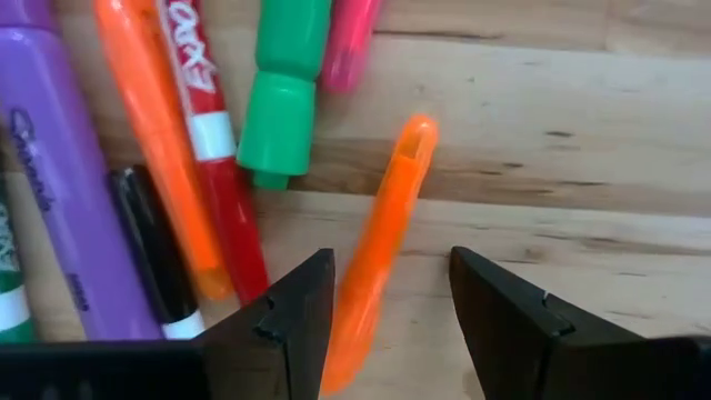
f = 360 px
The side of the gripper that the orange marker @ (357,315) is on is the left.
